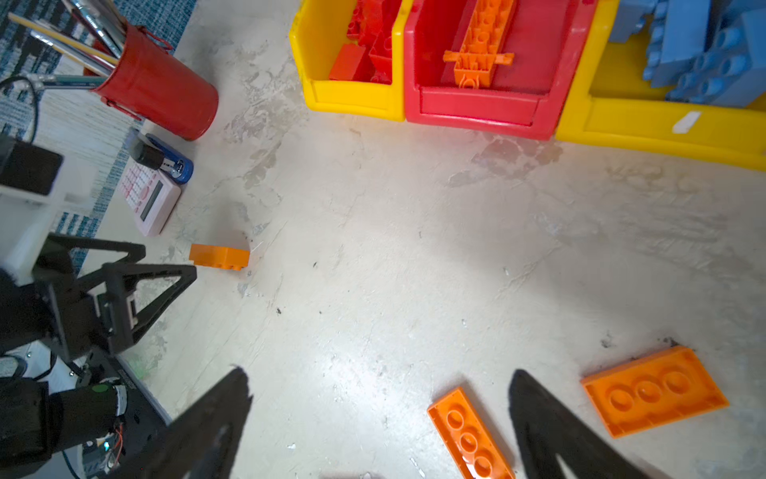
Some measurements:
hand left of the red bin at pixel <153, 87>?
no
Which direction on screen, down or up, brings the small orange lego at pixel <216, 256> to the red bin at pixel <153, 87>?
up
Are the jaws located right of the small orange lego at pixel <216, 256> in this frame?
yes
Would the fingertips end up short of the red bin at pixel <153, 87> if the gripper moved forward exactly 0.2 m?
yes
Is the gripper's fingertip position short of the small orange lego at pixel <216, 256> after moving 0.32 m forward?
no
